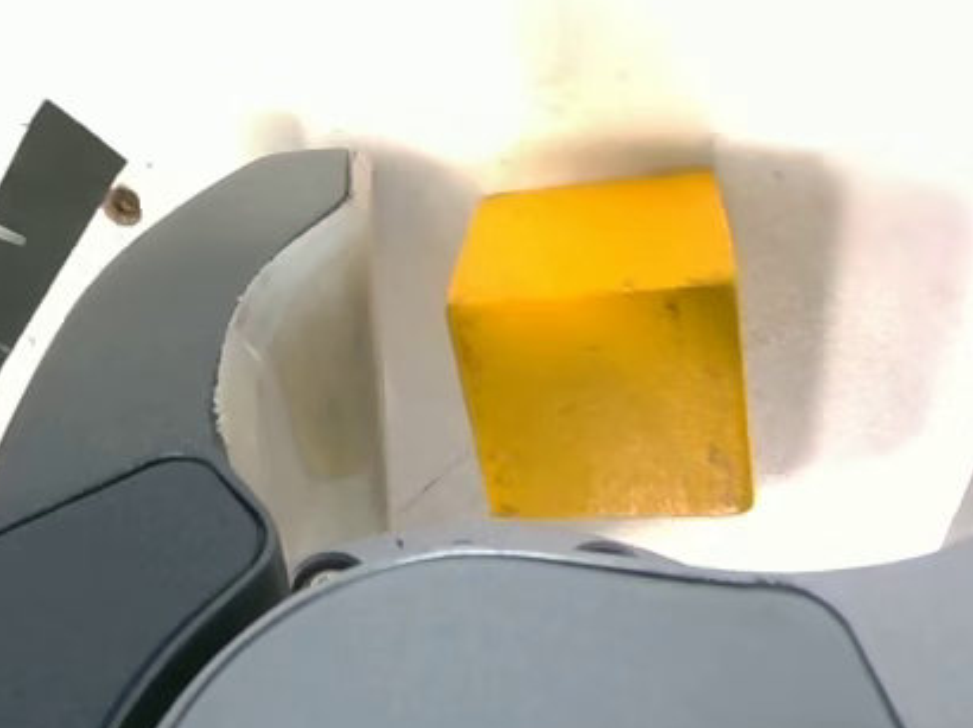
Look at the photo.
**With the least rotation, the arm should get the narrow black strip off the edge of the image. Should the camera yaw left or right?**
Right.

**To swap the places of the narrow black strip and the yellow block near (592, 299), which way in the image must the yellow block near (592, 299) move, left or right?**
Left.

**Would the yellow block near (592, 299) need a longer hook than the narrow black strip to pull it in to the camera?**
No.

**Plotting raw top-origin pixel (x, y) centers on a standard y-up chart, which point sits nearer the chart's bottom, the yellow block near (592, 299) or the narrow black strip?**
The narrow black strip.

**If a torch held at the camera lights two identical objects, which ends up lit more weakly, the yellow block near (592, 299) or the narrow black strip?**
The narrow black strip.

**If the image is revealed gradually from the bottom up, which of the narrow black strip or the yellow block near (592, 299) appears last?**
The narrow black strip.

